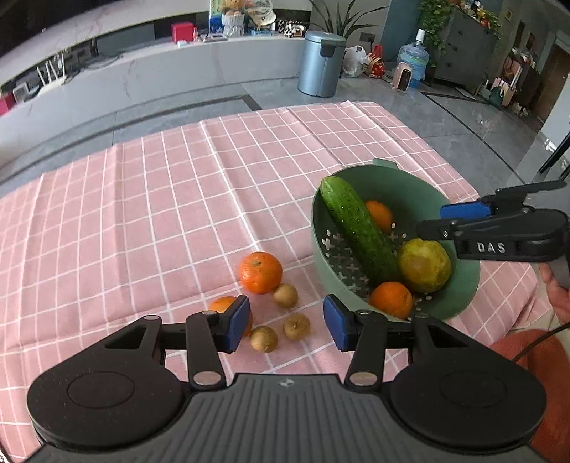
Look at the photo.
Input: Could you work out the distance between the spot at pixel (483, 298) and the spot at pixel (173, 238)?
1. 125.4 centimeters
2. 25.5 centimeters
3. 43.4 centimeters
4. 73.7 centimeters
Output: 3
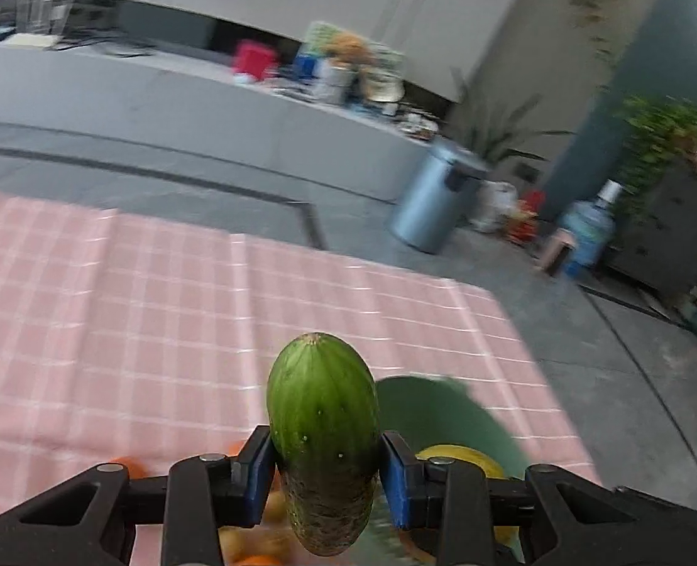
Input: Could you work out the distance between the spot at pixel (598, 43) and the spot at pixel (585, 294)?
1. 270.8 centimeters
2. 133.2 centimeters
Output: 2
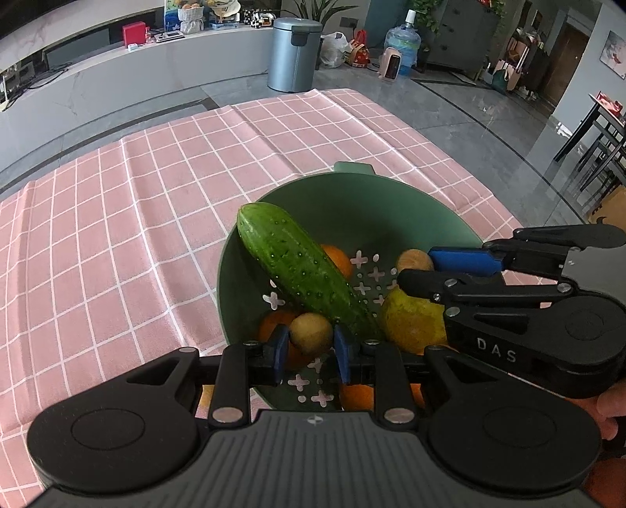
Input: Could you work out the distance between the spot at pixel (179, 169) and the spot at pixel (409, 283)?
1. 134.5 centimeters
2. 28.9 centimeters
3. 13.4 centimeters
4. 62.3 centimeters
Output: 2
